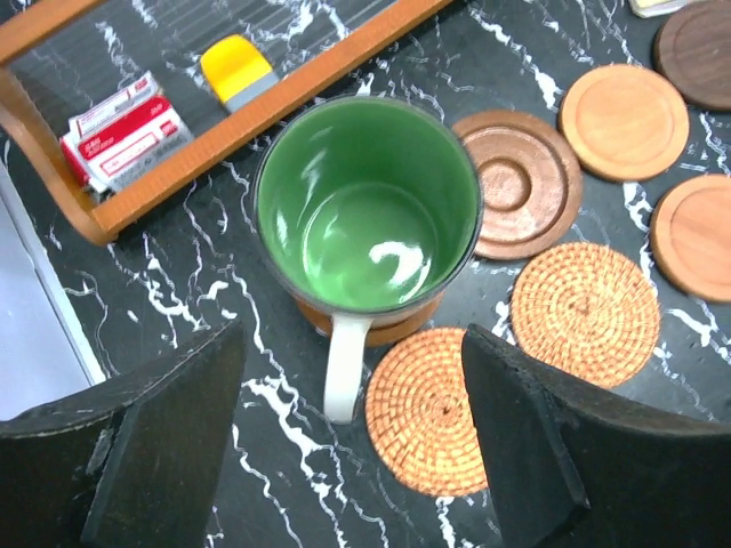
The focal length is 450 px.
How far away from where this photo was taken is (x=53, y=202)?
334 millimetres

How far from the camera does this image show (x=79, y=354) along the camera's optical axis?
12.35 inches

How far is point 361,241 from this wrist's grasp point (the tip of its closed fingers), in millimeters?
117

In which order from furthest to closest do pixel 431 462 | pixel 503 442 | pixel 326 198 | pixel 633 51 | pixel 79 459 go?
pixel 633 51 > pixel 431 462 > pixel 326 198 > pixel 503 442 > pixel 79 459

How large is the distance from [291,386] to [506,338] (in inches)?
5.87

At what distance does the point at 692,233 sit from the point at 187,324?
35.5 centimetres

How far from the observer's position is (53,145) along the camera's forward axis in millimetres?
321

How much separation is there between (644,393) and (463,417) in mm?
122

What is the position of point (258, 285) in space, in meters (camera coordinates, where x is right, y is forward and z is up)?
(-0.069, 0.317, -0.006)

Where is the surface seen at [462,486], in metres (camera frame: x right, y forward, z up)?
(0.067, 0.284, -0.134)

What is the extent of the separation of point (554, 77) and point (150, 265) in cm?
33.0

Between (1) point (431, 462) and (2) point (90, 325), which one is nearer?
(1) point (431, 462)

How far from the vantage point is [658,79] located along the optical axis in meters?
0.322

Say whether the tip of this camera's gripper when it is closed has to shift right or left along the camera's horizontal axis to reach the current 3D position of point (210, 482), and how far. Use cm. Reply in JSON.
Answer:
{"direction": "left", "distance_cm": 3.7}

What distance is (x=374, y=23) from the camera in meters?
0.321

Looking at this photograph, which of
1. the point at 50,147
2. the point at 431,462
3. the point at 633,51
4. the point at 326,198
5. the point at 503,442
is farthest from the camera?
the point at 633,51

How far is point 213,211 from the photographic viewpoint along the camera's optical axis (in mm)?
327

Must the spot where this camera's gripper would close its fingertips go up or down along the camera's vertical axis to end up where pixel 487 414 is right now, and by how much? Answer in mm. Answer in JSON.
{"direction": "down", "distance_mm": 18}

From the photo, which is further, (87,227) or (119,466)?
(87,227)

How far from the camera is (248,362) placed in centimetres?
30.8

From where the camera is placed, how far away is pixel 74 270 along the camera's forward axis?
0.325 meters

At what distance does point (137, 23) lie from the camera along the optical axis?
0.356m

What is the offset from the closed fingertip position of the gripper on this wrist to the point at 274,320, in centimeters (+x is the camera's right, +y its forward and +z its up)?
(-5.5, 16.3, -1.1)

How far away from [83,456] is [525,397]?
79 mm

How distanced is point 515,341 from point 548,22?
0.811 feet

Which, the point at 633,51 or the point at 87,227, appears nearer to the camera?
the point at 87,227

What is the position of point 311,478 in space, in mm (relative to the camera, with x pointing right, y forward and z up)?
(-30, 293, -133)
